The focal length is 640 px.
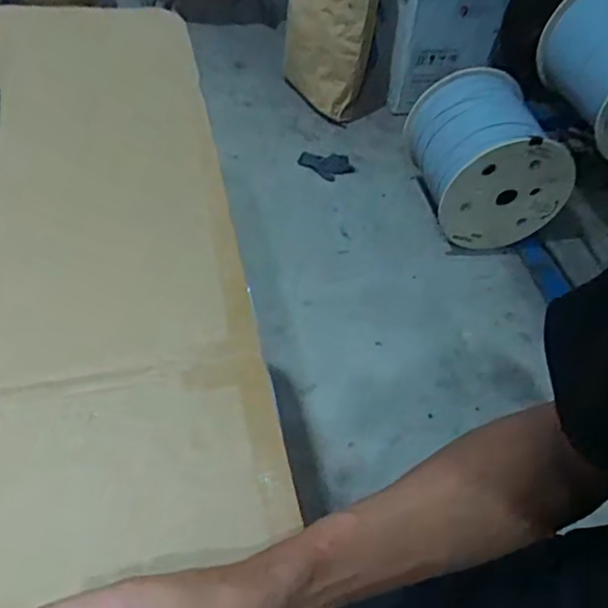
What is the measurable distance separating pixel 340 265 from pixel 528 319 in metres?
0.48

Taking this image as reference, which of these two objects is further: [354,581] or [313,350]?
[313,350]

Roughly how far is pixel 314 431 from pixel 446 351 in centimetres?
38.5

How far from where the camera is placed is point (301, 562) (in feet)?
1.19

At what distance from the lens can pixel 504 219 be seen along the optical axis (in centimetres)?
165.1

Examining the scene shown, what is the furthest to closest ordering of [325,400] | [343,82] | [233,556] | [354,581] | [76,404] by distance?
[343,82] → [325,400] → [76,404] → [233,556] → [354,581]

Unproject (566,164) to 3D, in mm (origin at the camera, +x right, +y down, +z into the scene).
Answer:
(644, -342, 1562)

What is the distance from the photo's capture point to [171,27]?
0.87 meters

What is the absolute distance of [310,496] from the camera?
3.904 ft

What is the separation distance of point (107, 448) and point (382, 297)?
1.16 m

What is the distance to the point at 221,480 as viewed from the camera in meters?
0.48

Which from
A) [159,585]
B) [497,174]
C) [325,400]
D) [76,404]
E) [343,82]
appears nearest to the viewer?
[159,585]

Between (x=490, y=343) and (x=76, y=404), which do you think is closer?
(x=76, y=404)

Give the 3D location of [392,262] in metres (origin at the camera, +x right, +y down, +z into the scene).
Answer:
(0.227, -0.106, 1.641)

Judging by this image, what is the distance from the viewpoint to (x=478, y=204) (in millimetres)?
1592

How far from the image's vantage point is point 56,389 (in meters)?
0.50

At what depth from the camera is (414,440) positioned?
51.96 inches

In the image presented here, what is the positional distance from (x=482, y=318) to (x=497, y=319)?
0.04m

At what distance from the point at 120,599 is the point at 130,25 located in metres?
0.78

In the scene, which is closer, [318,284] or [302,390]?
[302,390]

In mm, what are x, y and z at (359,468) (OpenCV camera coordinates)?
(111, 326, 1262)

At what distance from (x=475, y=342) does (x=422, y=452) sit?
326 mm

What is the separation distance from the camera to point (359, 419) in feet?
4.41
